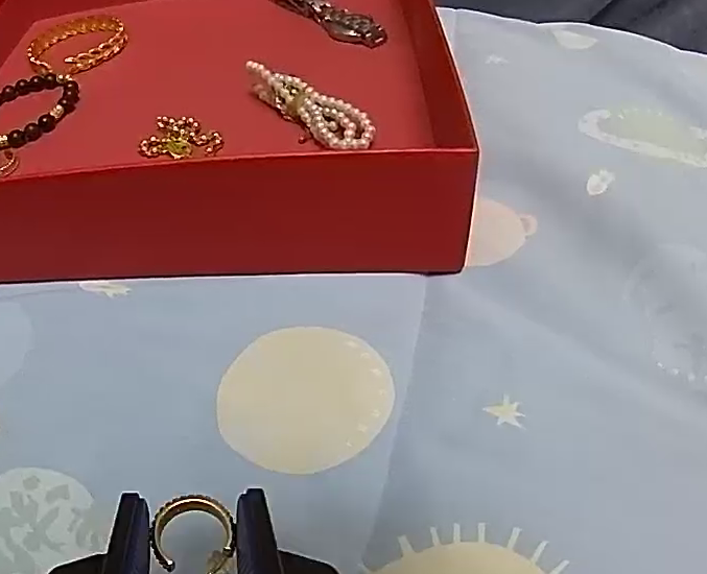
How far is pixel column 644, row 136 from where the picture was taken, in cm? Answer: It's 25.4 centimeters away.
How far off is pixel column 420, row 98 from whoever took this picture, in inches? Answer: 10.9 inches, roughly.
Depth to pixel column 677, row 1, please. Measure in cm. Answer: Approximately 66.1 centimeters.
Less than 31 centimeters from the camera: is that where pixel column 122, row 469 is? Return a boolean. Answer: True
